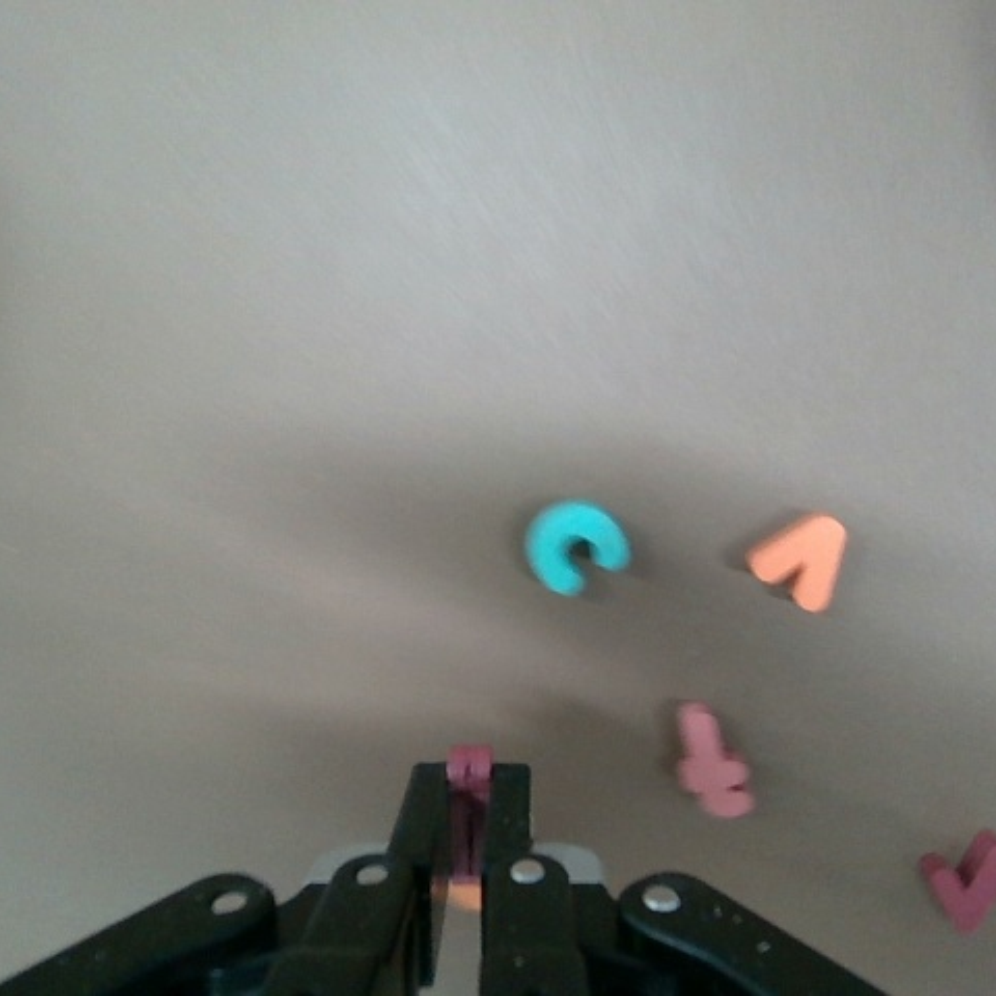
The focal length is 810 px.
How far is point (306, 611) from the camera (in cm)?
22.9
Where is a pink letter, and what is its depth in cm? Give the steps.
Location: (710, 760)
Edges: (678, 723), (741, 814)
Span in pixels = √((741 − 678)² + (814 − 723)²) = 111 px
True span ≈ 3.2 cm
Distance from the camera = focal length × true span ÷ span in pixels = 810 × 3.2 ÷ 111 = 23.4 cm
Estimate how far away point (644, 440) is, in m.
0.22
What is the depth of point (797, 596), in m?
0.21
